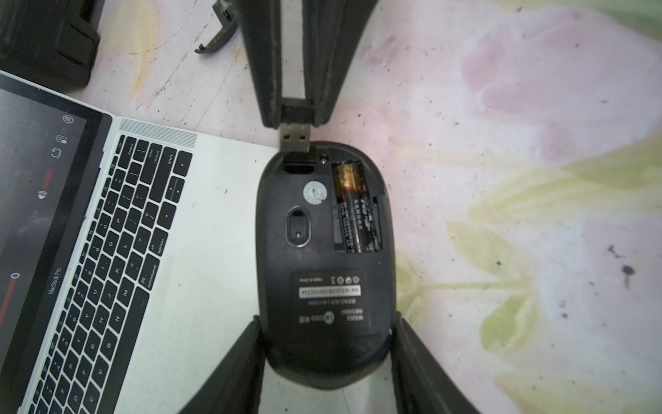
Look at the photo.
Report the point-to-point distance between the battery located at (353, 208) and the laptop located at (215, 233).
A. 10.3 cm
B. 15.3 cm
=> A. 10.3 cm
The black mouse located at (322, 287) — how wide is it in reality?
A. 3.1 cm
B. 5.3 cm
=> B. 5.3 cm
Nearer to camera: the battery located at (353, 208), or the laptop located at (215, 233)?
A. the laptop
B. the battery
=> B. the battery
please estimate depth for the black mouse located at (322, 287)
A. 8.5 cm
B. 16.9 cm
C. 2.1 cm
D. 4.2 cm
=> A. 8.5 cm
